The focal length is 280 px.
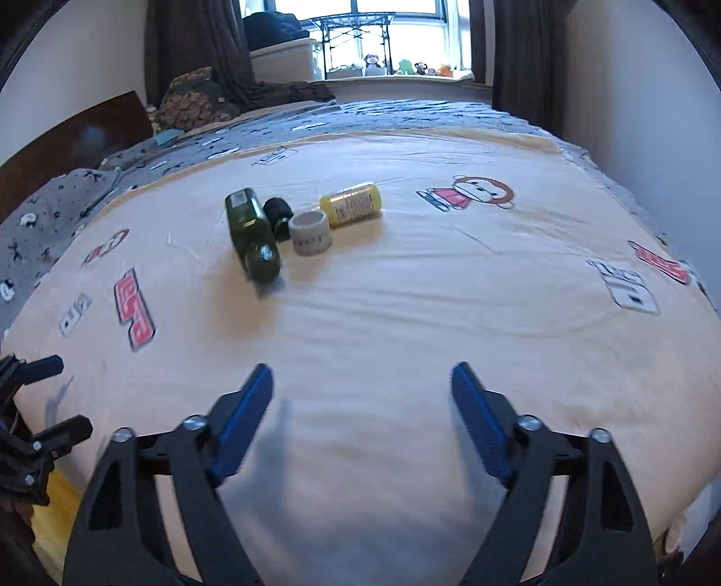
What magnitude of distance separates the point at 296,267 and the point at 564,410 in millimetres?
209

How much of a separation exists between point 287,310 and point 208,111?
171.7 cm

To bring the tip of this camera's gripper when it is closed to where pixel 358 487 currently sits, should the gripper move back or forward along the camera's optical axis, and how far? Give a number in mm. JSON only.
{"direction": "back", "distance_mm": 27}

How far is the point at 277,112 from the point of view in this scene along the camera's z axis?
1128 mm

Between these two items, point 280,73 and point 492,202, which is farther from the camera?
point 280,73

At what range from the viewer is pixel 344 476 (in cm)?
10.6

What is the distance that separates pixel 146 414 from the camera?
12.8cm

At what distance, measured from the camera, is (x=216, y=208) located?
328 millimetres

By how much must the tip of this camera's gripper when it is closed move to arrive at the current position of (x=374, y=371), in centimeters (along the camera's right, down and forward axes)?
(0.7, 0.3, 1.5)

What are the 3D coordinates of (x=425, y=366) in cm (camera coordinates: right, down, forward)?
(3.5, 3.7, 14.3)

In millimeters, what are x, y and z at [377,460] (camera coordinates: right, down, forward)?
(8, 74, 110)

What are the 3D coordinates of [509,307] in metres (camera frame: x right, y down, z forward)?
(0.099, 0.007, 0.164)

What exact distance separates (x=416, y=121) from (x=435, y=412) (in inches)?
25.02

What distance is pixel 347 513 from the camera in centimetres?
9.4

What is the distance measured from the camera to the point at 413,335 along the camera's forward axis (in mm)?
159

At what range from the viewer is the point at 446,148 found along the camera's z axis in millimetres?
409

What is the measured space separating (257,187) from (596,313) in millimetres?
416

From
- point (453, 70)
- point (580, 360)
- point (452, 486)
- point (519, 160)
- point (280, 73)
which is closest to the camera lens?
point (452, 486)

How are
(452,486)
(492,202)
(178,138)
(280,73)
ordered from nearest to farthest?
(452,486)
(492,202)
(178,138)
(280,73)

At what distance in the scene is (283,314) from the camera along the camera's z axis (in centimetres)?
18.0

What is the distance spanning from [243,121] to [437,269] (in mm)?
1274

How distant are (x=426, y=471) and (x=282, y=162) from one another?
46.7cm

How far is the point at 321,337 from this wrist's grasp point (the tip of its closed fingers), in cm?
4.4

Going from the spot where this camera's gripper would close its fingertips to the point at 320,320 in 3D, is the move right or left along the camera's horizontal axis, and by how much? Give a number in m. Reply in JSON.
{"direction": "left", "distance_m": 0.026}

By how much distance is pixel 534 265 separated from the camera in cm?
19.0

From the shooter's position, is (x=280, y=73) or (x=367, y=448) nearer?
(x=367, y=448)

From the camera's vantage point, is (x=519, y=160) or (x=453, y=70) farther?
(x=453, y=70)
